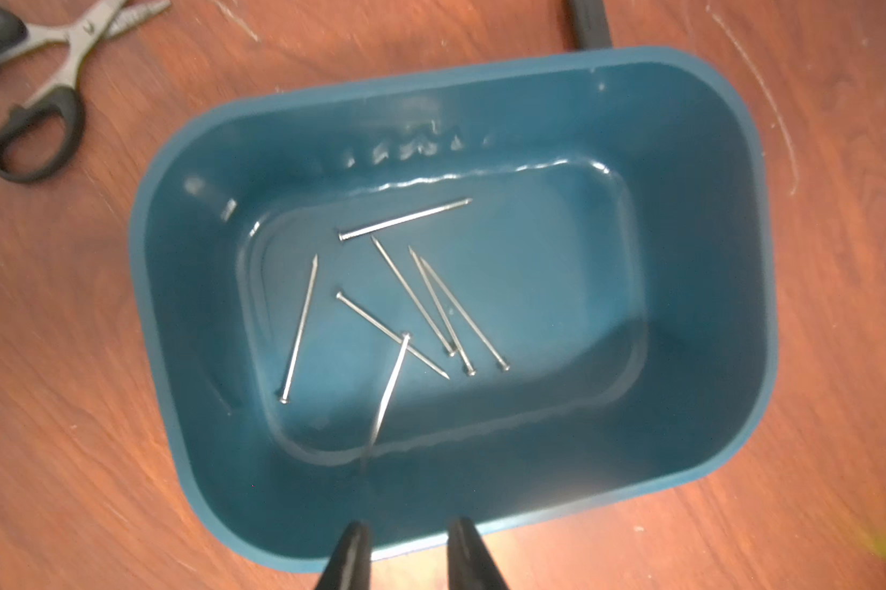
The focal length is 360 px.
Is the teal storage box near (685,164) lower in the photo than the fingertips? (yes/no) No.
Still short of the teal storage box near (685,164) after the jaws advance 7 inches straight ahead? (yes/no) No.
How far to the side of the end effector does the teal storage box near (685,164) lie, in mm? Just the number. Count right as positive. 126
